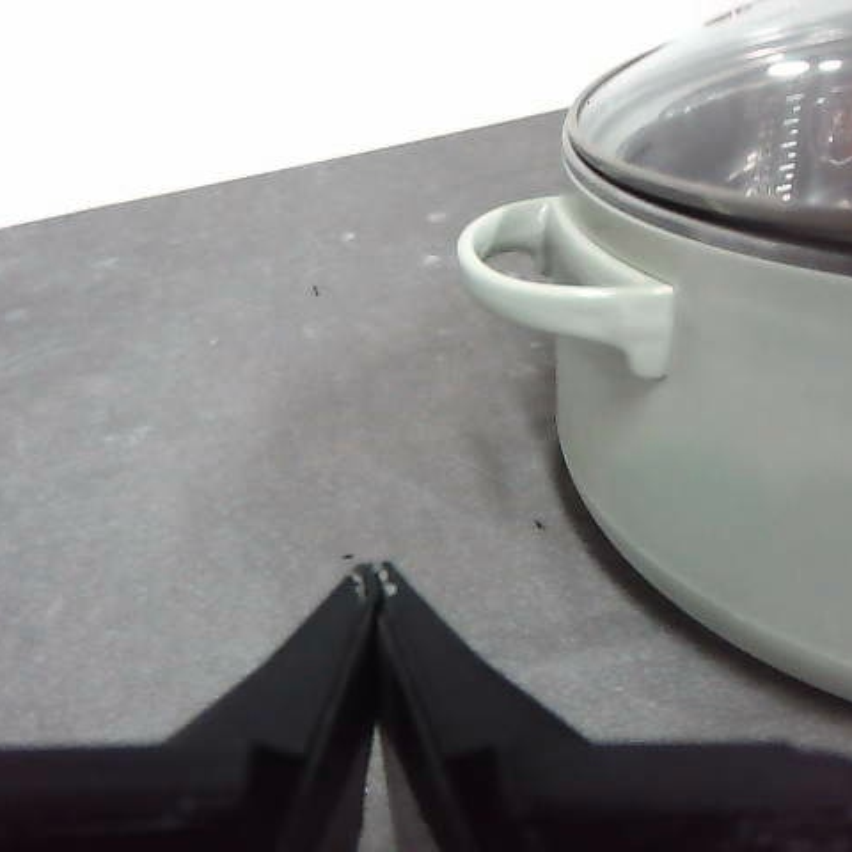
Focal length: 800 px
Seen from the gripper's frame, the fingertips reach the lid by moving 0.15m right, 0.07m up and 0.20m forward.
